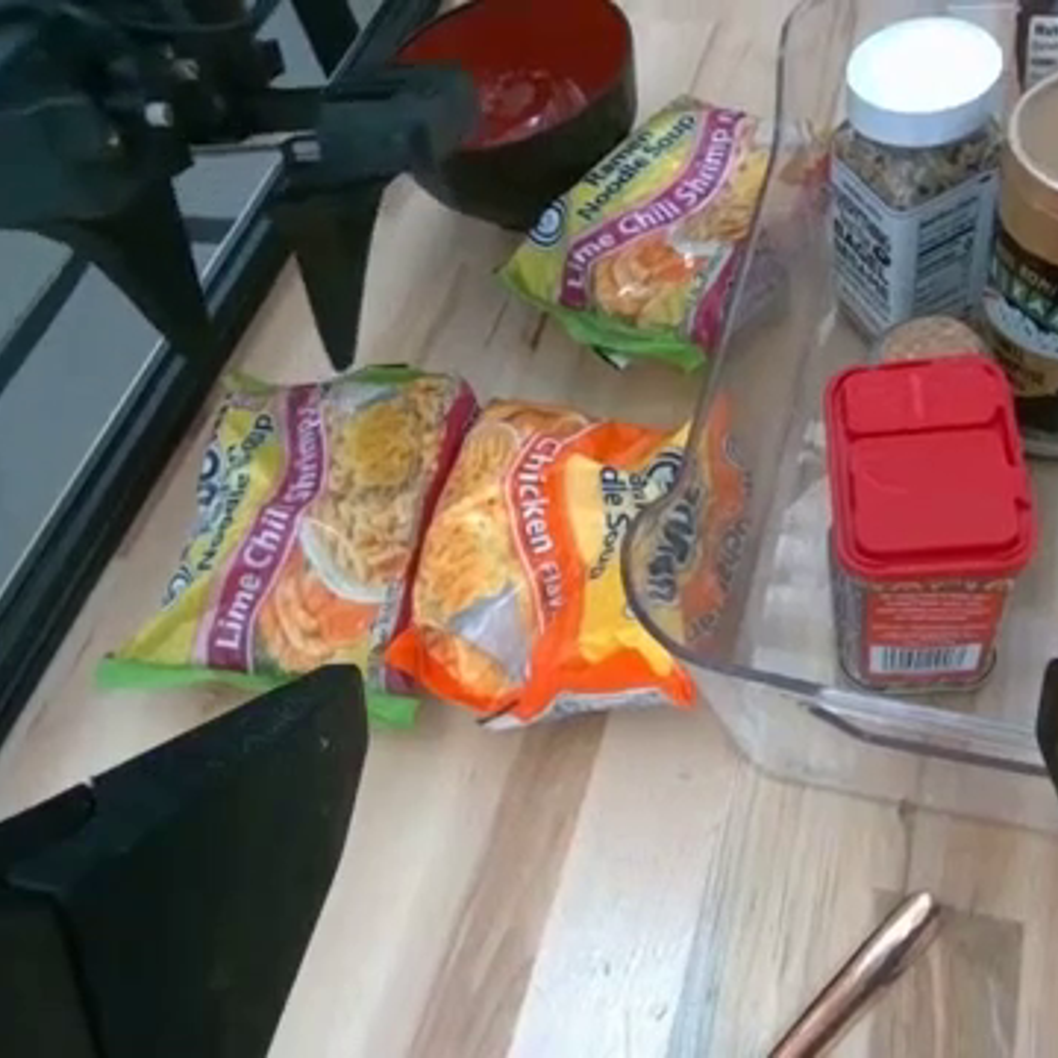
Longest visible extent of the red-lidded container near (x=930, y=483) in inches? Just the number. 3.8
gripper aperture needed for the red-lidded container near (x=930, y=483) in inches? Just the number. 1.9
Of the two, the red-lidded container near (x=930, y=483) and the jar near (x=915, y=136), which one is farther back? jar
